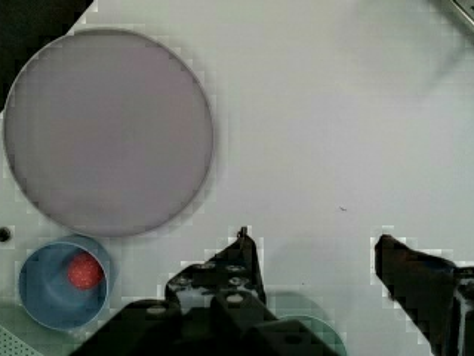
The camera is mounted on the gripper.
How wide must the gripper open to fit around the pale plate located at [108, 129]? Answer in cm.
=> 22.2 centimetres
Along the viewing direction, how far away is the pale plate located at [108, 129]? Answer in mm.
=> 500 millimetres
